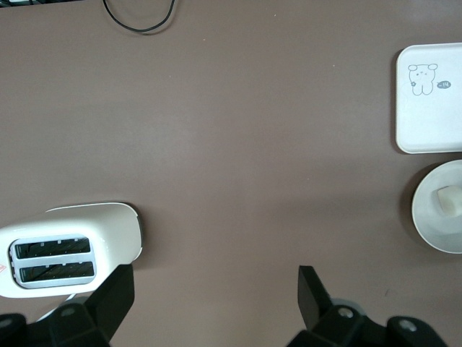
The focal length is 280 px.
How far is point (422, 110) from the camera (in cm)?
59.1
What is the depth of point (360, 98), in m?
0.595
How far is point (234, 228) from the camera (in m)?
0.626
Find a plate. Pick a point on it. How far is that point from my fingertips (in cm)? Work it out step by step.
Where the fingertips would meet: pixel (215, 282), depth ≈ 16.4 cm
Plate: pixel (440, 229), depth ≈ 61.4 cm
Ahead = object depth - fingertip depth = 61.4 - 16.4 = 45.0 cm
Right of the fingertips ≈ 47.0 cm
Down from the fingertips ≈ 5.5 cm
Distance = √(ahead² + right² + down²) = √(45.0² + 47.0² + 5.5²) = 65.3 cm
